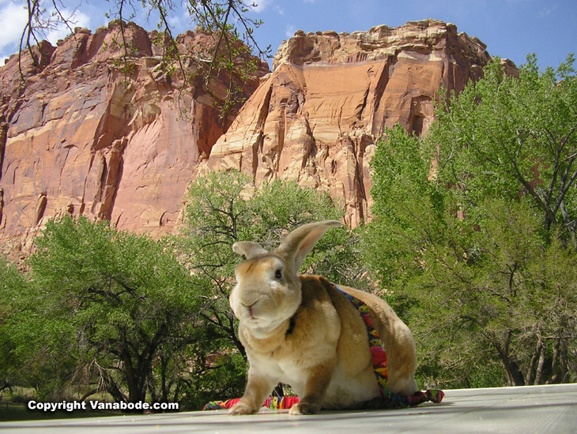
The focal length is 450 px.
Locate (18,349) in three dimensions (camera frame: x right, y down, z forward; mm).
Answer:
(-8424, 4156, 14047)

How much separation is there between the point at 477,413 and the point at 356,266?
15.2 m

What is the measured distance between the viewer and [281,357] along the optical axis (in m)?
2.93

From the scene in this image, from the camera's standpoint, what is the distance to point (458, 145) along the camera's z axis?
63.0 feet

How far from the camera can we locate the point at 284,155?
39.3m

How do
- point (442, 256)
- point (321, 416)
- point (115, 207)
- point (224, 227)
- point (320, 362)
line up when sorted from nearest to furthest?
1. point (321, 416)
2. point (320, 362)
3. point (442, 256)
4. point (224, 227)
5. point (115, 207)

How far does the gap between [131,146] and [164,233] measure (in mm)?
11729

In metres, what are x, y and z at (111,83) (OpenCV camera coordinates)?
(-18.99, -14.40, 48.38)

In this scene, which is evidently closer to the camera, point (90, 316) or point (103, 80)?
point (90, 316)

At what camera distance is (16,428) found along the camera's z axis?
197cm

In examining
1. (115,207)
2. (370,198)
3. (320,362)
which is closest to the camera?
(320,362)

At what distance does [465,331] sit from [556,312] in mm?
2678

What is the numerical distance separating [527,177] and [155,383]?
57.8 ft

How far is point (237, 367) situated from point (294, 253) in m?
13.5

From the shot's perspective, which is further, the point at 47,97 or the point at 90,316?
the point at 47,97

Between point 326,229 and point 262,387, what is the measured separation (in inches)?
46.9

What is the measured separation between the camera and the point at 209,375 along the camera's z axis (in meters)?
17.4

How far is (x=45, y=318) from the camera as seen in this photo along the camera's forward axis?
1505cm

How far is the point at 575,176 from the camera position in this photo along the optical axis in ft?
55.9

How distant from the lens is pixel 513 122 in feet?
55.6

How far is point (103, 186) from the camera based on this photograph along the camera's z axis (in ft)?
151

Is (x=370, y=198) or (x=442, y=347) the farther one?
(x=370, y=198)

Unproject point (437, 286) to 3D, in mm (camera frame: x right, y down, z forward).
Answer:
(4510, 2094, 13625)
